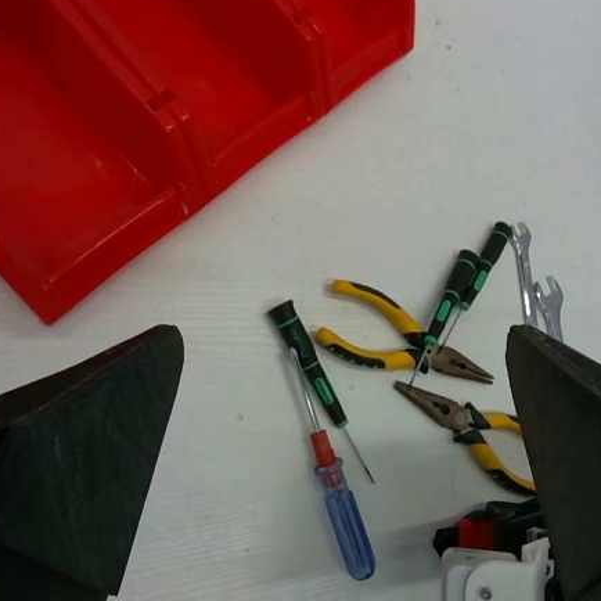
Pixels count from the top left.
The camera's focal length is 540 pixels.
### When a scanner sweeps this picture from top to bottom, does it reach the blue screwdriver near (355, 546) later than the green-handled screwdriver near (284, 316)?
yes

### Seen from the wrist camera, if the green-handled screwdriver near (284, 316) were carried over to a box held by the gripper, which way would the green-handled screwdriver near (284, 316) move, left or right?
right

